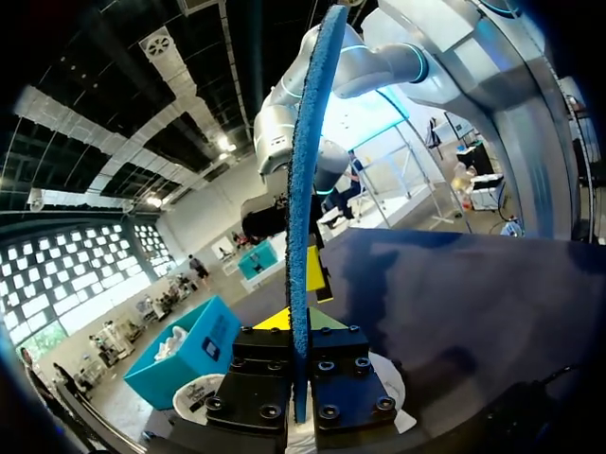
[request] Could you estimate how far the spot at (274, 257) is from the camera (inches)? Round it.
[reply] Depth: 60 inches.
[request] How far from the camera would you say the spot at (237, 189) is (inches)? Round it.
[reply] It's about 274 inches away.
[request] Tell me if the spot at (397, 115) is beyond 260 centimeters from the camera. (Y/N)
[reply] N
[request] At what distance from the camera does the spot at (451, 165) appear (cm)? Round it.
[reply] 213 centimeters.
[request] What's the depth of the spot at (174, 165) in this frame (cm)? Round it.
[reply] Somewhere near 574 centimeters.
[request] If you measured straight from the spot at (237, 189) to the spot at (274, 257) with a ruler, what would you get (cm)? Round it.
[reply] Looks like 609 centimeters.
